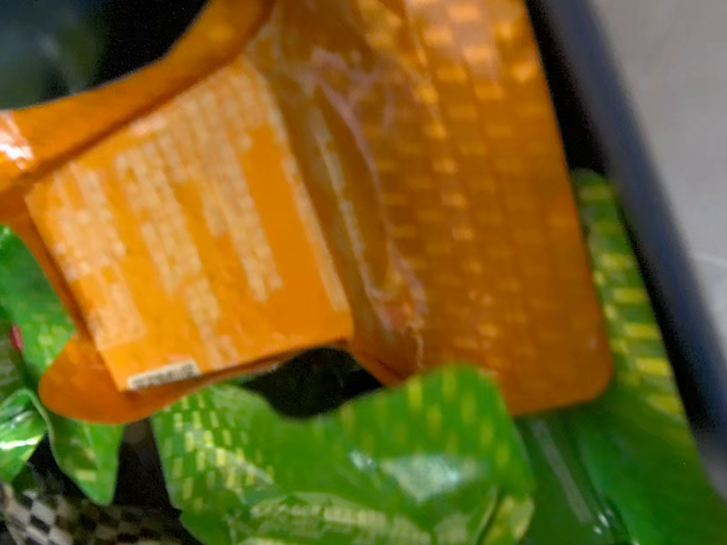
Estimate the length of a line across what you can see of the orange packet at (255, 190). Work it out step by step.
Physical span ≈ 7.5 cm
Edge pixels: (31, 245), (554, 119)
Span in the image = sqrt((554 - 31)^2 + (245 - 119)^2) = 538 px
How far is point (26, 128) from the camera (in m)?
0.069
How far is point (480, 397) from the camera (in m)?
0.066
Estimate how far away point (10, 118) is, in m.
0.069
